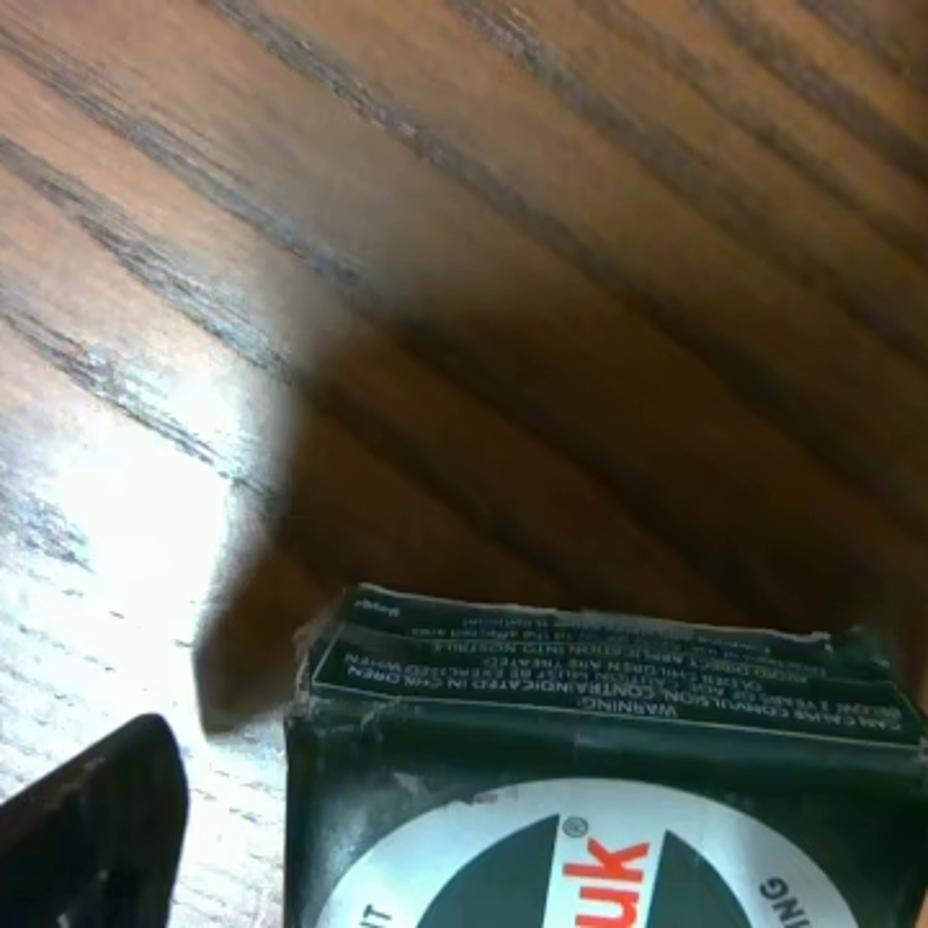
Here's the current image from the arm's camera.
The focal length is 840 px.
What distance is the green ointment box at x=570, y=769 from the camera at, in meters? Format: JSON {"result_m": 0.07}
